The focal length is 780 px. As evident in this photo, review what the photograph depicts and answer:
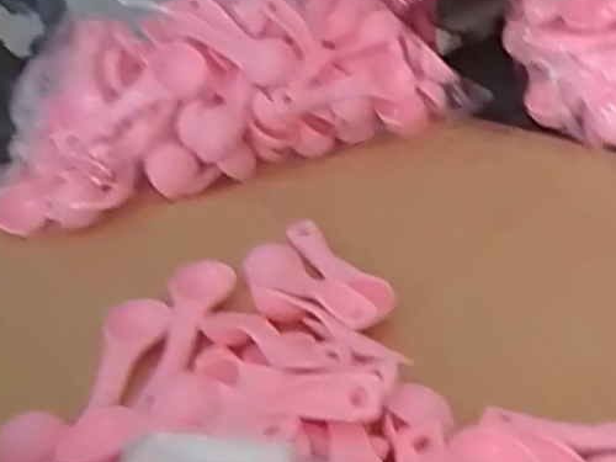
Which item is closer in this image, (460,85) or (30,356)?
(30,356)

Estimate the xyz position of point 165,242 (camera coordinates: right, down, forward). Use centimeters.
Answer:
(-9.7, 0.8, 53.9)

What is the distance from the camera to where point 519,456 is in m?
0.303

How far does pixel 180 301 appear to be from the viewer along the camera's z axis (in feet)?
1.440

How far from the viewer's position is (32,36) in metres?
1.101

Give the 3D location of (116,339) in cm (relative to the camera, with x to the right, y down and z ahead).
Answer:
(-10.1, 5.8, 41.6)

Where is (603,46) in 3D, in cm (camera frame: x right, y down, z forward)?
(20.6, -12.8, 54.0)

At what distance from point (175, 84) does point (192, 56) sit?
23 millimetres

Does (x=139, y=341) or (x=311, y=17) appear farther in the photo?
(x=311, y=17)

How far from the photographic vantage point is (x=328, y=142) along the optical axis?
1.921 feet

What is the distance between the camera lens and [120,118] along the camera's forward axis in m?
0.538

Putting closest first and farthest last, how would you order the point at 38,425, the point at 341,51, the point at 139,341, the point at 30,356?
the point at 38,425 → the point at 139,341 → the point at 30,356 → the point at 341,51

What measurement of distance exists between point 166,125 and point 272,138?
2.89 inches

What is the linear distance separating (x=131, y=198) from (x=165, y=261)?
4.9 centimetres

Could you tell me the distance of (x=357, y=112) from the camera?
1.892 feet

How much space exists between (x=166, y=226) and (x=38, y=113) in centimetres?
11.7

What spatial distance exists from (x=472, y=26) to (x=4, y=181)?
0.369 meters

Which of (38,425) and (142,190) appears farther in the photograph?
(142,190)

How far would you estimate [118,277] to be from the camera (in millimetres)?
533

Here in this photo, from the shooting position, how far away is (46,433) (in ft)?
1.230

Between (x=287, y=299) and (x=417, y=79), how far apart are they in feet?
0.801

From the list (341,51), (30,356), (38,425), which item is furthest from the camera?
(341,51)

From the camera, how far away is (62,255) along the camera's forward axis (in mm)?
540
